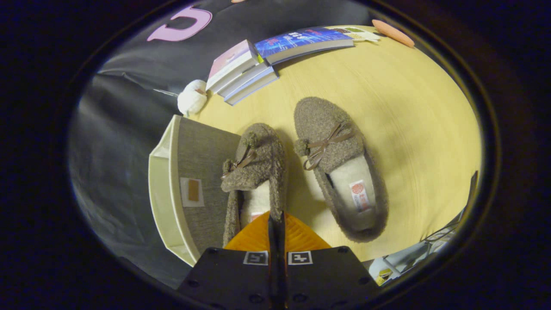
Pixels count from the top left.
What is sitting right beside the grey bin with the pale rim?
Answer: A fuzzy slipper is right next to the grey bin.
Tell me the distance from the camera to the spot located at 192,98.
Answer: 39.8 cm
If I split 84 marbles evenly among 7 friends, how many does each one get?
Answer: 12 marbles each
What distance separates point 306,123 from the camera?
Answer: 18.9 cm
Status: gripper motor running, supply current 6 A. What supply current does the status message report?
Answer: The status message reports a supply current of 6 A.
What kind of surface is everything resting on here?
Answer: The things are resting on a pale, wood-coloured surface.
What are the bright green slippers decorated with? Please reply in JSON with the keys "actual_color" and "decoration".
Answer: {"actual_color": "brown", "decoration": "lace bows"}
